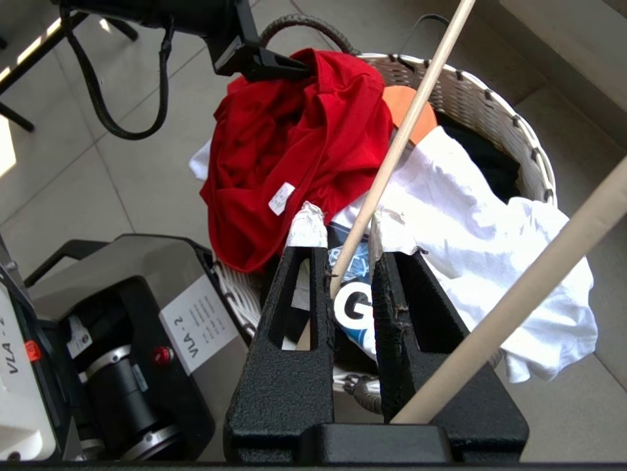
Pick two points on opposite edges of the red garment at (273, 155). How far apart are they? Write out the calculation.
True span ≈ 21.4 cm
Endpoints: (205, 202), (384, 82)
Span in the image = √((384 - 205)² + (202 - 82)²) = 216 px
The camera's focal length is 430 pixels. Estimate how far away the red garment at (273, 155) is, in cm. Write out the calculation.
Depth = focal length · true span / span in the image = 430 · 21.4 / 216 = 42.6 cm
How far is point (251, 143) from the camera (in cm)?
41.6
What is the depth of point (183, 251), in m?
0.608
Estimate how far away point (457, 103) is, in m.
0.459
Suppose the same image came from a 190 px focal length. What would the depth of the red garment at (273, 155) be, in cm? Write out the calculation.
Depth = focal length · true span / span in the image = 190 · 21.4 / 216 = 18.8 cm
